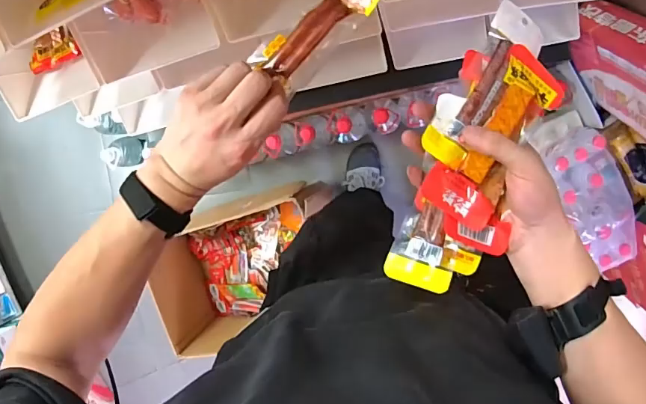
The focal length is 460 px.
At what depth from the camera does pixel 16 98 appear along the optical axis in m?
0.685

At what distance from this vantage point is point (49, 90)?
69.5 centimetres

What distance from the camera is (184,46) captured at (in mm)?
659

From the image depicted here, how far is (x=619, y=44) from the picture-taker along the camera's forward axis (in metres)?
0.797

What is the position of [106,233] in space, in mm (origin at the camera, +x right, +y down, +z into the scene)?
(-190, 28, 372)

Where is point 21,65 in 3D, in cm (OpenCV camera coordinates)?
(-54.0, -24.7, 67.0)

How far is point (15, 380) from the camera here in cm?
27.5

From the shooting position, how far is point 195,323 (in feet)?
4.646

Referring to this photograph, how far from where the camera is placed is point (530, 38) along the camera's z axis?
0.384m

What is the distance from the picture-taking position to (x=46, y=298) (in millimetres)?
338

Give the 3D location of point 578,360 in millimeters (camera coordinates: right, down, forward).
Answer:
(237, 145, 356)

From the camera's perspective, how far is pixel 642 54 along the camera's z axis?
2.405ft
